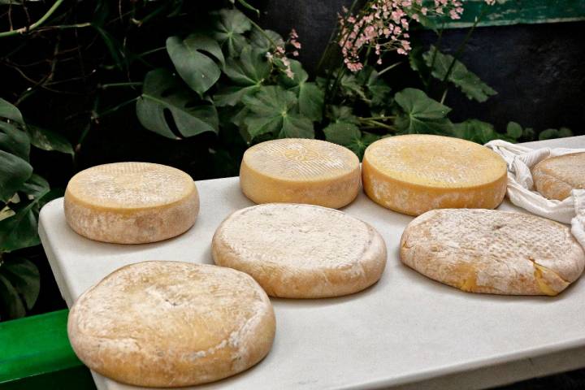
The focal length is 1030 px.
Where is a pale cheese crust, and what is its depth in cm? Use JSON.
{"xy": [171, 324], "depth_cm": 129.6}
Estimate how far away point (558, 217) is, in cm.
165.6
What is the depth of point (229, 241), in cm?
148.0
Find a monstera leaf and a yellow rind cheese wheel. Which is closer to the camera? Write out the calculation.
Monstera leaf: pixel (175, 107), depth ≈ 214.5 cm
Yellow rind cheese wheel: pixel (433, 175), depth ≈ 167.5 cm
Depths: 167.5 < 214.5
Answer: yellow rind cheese wheel
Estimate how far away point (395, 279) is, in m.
1.500
